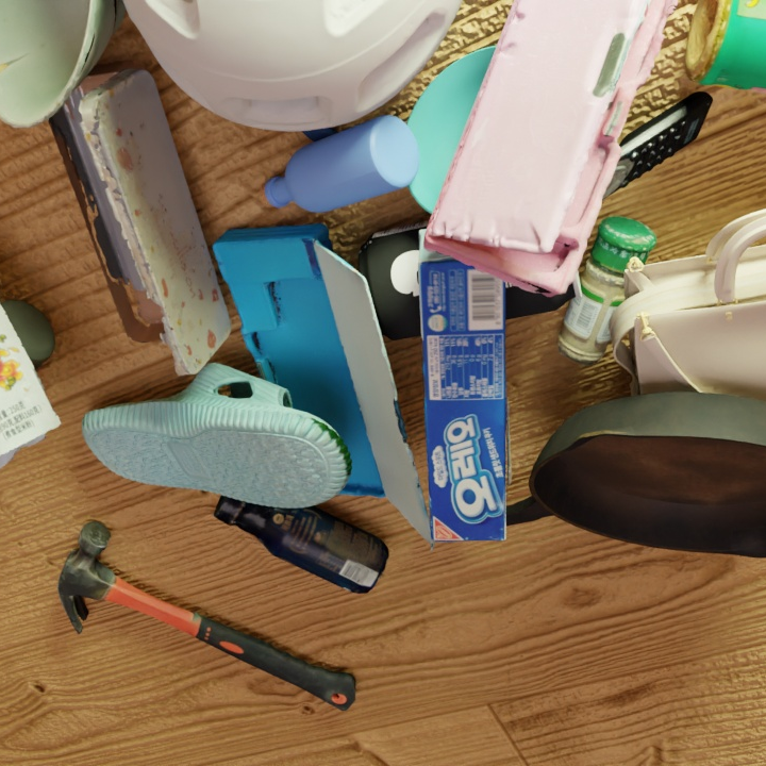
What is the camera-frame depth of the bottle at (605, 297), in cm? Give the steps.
Opposite edges: (634, 219), (569, 358)
True size parallel to the image plane ≈ 11.2 cm
Size in the image = sqrt((634 - 569)^2 + (358 - 219)^2) = 153 px
Focal length ≈ 980 px
Depth = focal length * true size / size in the image = 980 * 11.2 / 153 = 71.7 cm
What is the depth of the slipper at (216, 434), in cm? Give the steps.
Opposite edges: (83, 416), (350, 465)
True size parallel to the image plane ≈ 22.6 cm
Size in the image = sqrt((350 - 83)^2 + (465 - 416)^2) = 271 px
Depth = focal length * true size / size in the image = 980 * 22.6 / 271 = 81.7 cm
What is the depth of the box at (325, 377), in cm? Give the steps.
Opposite edges: (314, 224), (426, 540)
True size parallel to the image plane ≈ 26.0 cm
Size in the image = sqrt((426 - 314)^2 + (540 - 224)^2) = 335 px
Depth = focal length * true size / size in the image = 980 * 26.0 / 335 = 76.1 cm
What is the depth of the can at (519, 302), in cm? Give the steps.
Opposite edges: (379, 325), (570, 290)
True size parallel to the image plane ≈ 13.9 cm
Size in the image = sqrt((570 - 379)^2 + (325 - 290)^2) = 194 px
Depth = focal length * true size / size in the image = 980 * 13.9 / 194 = 70.2 cm
